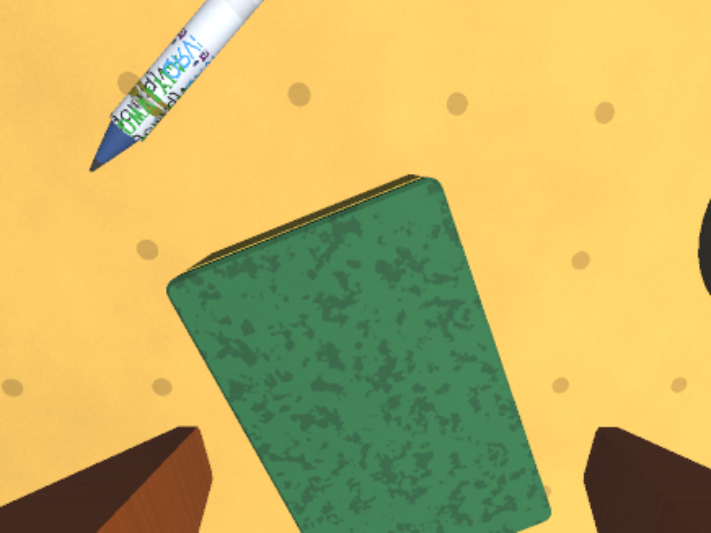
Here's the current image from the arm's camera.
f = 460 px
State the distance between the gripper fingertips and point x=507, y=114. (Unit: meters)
Around 0.094 m
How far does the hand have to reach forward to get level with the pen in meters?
Around 0.040 m
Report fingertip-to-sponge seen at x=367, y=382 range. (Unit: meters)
Around 0.021 m
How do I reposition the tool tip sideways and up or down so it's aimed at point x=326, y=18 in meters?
Left 0.018 m; up 0.095 m
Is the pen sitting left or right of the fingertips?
Left
